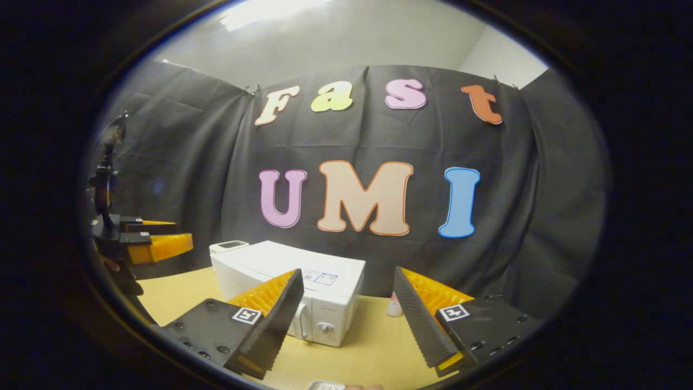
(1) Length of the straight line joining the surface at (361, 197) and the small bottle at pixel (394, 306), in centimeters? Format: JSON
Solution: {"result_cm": 47.4}
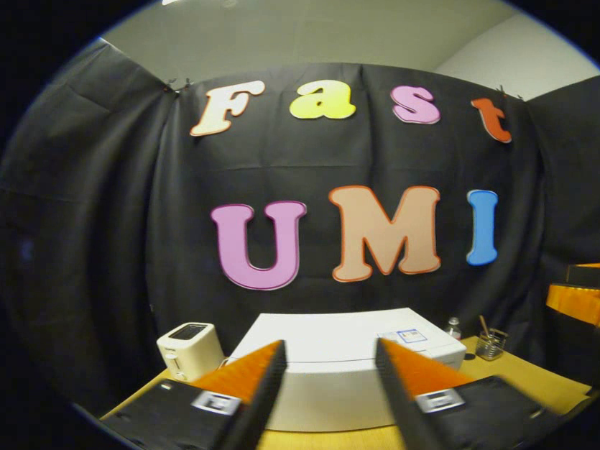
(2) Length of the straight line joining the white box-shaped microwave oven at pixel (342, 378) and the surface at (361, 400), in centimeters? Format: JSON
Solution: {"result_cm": 7.0}
